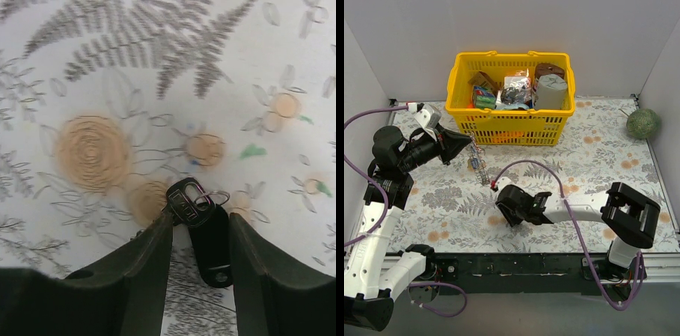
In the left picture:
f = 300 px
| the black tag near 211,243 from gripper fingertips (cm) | 1.6 |
